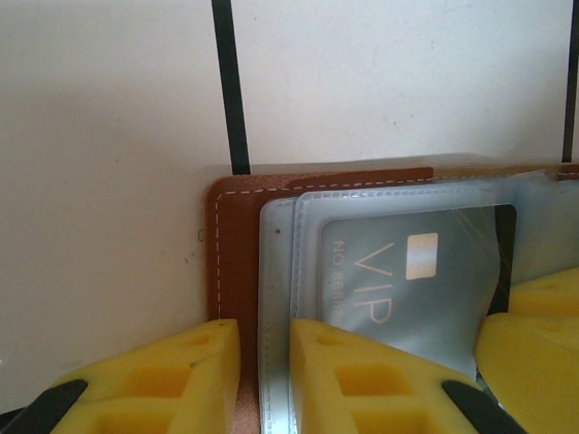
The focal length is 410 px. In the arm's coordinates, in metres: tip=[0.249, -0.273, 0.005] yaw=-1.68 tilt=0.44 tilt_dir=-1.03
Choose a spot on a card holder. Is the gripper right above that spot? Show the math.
Card holder: at (228, 249)
Where the gripper would land: (263, 337)
Error right in the image ≈ -0.008 m
Error up in the image ≈ 0.022 m
Image right, in the arm's axes = (cos(yaw), sin(yaw)) = (cos(-1.68), sin(-1.68)) = (-0.109, -0.994)
Image up, in the arm's axes = (-sin(yaw), cos(yaw)) = (0.994, -0.109)
Move = error right · image right + error up · image up = -0.008 · (-0.109, -0.994) + 0.022 · (0.994, -0.109) = (0.023, 0.006) m
New position = tip + move = (0.249, -0.273) + (0.023, 0.006) = (0.272, -0.267) m
Distance to move = √(0.023² + 0.006²) = 0.024 m
Lined up (within 0.02 m)? 0.024 ≥ 0.02, so no
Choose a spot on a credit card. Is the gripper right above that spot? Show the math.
Credit card: at (415, 280)
Where the gripper would land: (263, 337)
Error right in the image ≈ 0.037 m
Error up in the image ≈ 0.011 m
Image right, in the arm's axes = (cos(yaw), sin(yaw)) = (cos(-1.68), sin(-1.68)) = (-0.109, -0.994)
Image up, in the arm's axes = (-sin(yaw), cos(yaw)) = (0.994, -0.109)
Move = error right · image right + error up · image up = 0.037 · (-0.109, -0.994) + 0.011 · (0.994, -0.109) = (0.007, -0.038) m
New position = tip + move = (0.249, -0.273) + (0.007, -0.038) = (0.256, -0.311) m
Distance to move = √(0.007² + (-0.038)²) = 0.039 m
Lined up (within 0.02 m)? 0.039 ≥ 0.02, so no
